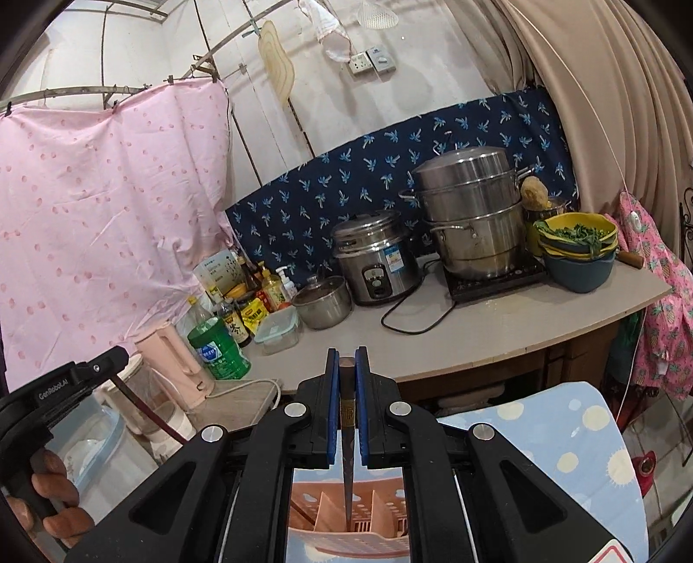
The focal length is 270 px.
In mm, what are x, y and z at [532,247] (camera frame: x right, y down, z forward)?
(556, -134, 669)

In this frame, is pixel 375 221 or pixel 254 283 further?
pixel 254 283

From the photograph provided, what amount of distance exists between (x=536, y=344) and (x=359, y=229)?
0.544 metres

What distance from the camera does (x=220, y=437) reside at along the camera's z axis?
0.058 m

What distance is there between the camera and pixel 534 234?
0.639m

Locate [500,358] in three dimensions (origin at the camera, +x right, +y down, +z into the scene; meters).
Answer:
(0.296, 0.132, 0.454)

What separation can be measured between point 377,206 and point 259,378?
71.6 cm

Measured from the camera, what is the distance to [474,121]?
0.732 m

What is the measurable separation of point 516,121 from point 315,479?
1.174m

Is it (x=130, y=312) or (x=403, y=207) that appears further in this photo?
(x=403, y=207)

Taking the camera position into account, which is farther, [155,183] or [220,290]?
[220,290]

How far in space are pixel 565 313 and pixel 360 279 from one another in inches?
22.52

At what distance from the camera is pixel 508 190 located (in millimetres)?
526

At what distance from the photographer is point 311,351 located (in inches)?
29.01

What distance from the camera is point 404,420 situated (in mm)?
68

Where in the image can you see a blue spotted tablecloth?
(558,438)

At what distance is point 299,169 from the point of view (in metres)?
0.951

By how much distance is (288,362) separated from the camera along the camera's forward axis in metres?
0.730
